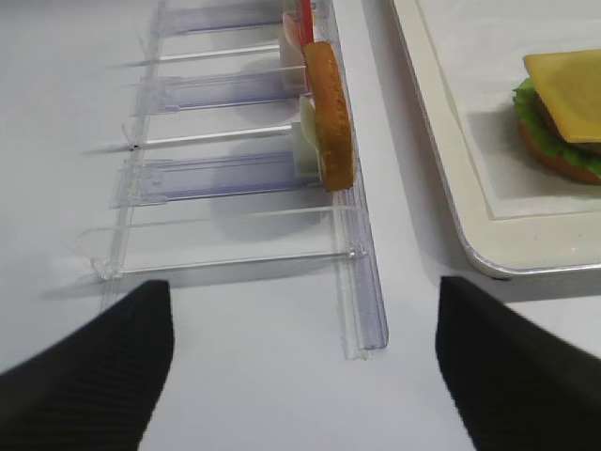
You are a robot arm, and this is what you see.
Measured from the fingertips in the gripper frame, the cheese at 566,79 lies 18.4 cm right, 3.3 cm up and 22.5 cm forward.
